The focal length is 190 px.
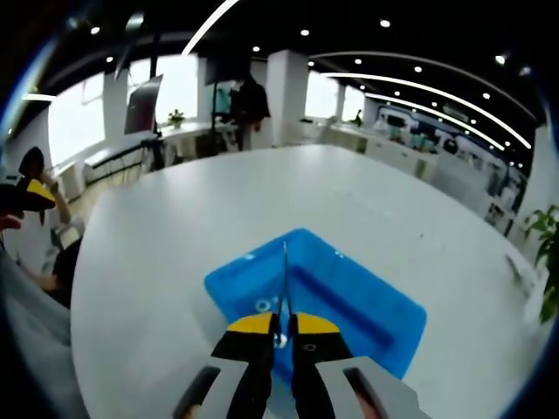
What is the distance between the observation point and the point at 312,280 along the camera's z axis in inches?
8.10

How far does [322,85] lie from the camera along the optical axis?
12.532 ft

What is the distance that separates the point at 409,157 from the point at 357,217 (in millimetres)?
2122

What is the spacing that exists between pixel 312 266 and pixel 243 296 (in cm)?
8.3

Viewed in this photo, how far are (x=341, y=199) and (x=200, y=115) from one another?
13.644 feet

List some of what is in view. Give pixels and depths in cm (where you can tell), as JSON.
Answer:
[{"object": "small washer", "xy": [263, 304], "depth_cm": 17.9}, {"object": "blue container", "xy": [349, 305], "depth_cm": 17.6}, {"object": "tweezers", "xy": [286, 275]}]

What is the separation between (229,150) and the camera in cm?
210.2

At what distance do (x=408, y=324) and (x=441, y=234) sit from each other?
336mm

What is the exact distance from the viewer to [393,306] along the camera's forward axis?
0.459 feet

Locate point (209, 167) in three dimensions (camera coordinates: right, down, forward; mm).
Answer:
(-233, -176, 541)

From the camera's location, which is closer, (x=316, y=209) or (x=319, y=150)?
(x=316, y=209)

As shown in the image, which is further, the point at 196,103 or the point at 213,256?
the point at 196,103

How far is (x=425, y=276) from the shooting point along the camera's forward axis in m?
0.22

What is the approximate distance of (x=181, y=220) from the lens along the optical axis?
29.5cm

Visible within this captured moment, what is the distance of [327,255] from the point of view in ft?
0.61

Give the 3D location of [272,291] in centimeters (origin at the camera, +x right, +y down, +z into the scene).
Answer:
(-1.0, 7.6, 19.3)

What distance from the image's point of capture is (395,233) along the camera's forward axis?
31.1cm

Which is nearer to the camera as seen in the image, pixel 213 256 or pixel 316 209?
pixel 213 256
